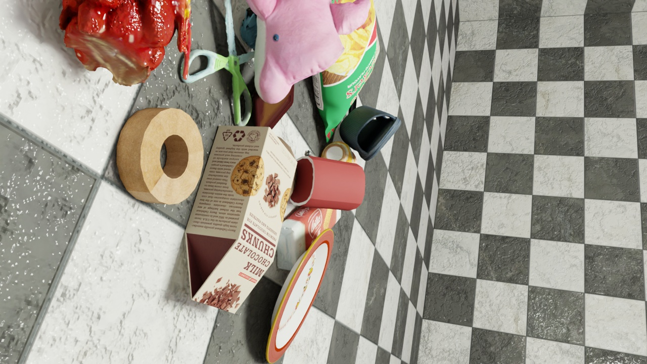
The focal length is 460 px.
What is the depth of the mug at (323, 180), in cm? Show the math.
Edges: (294, 183), (365, 183)
Actual size ≈ 11.8 cm
Size in the image = 365 - 294 = 71 px
Depth = focal length * actual size / size in the image = 460 * 11.8 / 71 = 76.5 cm
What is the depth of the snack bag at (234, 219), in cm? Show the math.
Edges: (267, 127), (210, 306)
Actual size ≈ 22.5 cm
Size in the image = sqrt((267 - 210)^2 + (306 - 127)^2) = 188 px
Depth = focal length * actual size / size in the image = 460 * 22.5 / 188 = 55.1 cm
